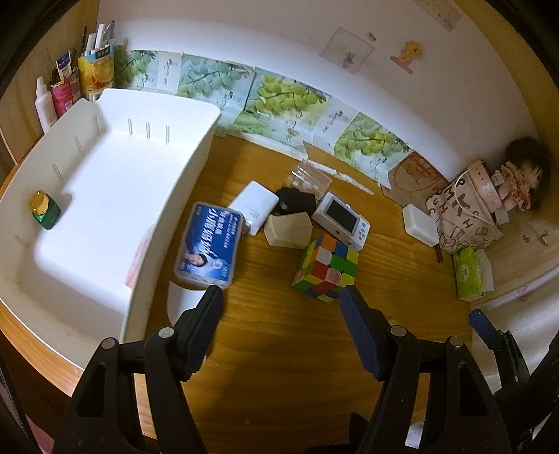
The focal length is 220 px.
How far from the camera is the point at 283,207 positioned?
28.3 cm

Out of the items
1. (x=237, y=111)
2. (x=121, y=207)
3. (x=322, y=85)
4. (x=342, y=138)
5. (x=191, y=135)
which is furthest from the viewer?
(x=342, y=138)

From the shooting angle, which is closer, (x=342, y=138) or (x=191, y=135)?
(x=191, y=135)

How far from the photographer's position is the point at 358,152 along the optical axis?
0.435 m

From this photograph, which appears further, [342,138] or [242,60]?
[342,138]

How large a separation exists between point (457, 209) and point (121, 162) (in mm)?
669

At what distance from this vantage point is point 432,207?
471mm

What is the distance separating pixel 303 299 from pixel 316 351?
0.227 feet

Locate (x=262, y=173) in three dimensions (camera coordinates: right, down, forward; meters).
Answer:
(-0.027, -0.094, 0.325)

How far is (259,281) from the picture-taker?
248 mm

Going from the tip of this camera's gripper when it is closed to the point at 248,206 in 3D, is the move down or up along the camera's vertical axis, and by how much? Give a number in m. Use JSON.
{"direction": "up", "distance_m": 0.067}

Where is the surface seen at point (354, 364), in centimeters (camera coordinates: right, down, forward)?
(10.0, 17.7, 24.0)

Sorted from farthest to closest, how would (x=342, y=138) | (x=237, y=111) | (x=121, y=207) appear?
1. (x=342, y=138)
2. (x=237, y=111)
3. (x=121, y=207)

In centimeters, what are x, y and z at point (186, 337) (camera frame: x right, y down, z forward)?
(-3.7, 4.1, 7.1)

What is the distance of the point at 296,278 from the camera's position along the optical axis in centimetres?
25.3

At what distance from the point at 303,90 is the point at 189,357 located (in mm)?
420

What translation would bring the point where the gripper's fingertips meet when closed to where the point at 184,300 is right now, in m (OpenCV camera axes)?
(-0.094, 0.032, 0.060)

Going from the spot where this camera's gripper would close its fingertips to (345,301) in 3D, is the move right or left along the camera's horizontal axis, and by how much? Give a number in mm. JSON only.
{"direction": "right", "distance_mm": 35}

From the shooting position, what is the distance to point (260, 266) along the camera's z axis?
256 mm

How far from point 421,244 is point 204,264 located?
44.3 cm

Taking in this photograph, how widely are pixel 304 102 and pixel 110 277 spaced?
422 millimetres

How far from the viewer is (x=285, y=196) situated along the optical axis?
28.8 cm

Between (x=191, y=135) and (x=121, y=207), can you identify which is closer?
(x=121, y=207)

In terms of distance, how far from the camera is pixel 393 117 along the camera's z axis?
339 mm

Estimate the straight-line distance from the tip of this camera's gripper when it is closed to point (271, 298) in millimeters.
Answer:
121

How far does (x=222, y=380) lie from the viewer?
0.182m

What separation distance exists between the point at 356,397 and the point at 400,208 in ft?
1.288
